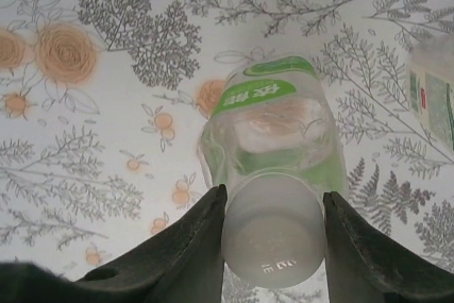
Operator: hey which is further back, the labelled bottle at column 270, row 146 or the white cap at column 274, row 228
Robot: the labelled bottle
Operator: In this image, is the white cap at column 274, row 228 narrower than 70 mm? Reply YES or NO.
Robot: YES
